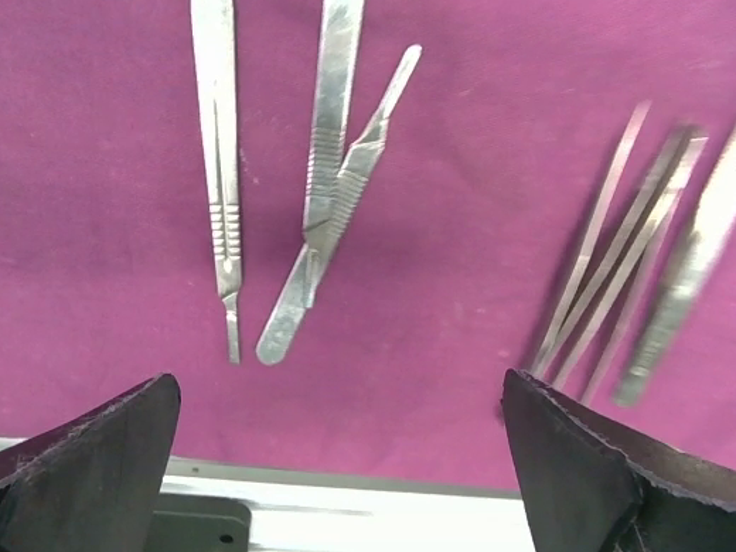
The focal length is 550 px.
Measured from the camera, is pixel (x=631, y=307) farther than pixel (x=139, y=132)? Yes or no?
Yes
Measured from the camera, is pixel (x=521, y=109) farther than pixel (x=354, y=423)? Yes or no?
No
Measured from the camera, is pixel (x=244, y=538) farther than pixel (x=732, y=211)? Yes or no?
Yes
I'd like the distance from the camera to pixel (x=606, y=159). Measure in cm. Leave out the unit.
18.4
